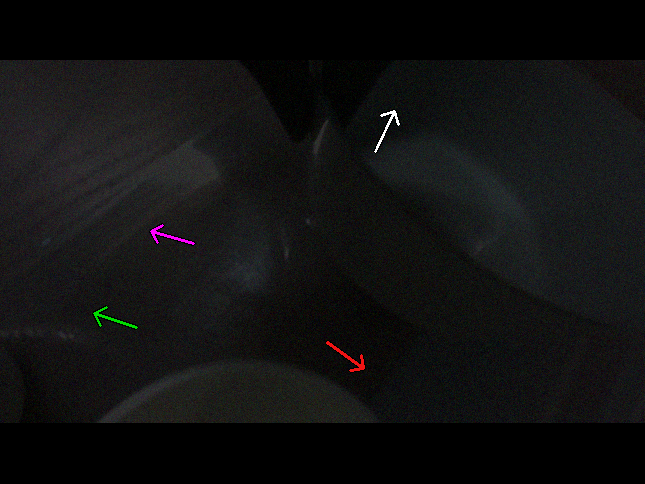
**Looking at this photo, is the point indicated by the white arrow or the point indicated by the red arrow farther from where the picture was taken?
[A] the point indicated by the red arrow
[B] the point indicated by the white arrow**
A

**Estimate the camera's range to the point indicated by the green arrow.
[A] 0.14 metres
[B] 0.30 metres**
A

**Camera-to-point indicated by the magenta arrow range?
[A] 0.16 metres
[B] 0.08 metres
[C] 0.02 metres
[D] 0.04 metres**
A

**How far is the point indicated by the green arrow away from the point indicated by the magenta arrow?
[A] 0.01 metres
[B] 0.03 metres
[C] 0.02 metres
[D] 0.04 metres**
D

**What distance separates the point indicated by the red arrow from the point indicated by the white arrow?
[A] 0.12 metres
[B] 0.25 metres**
A

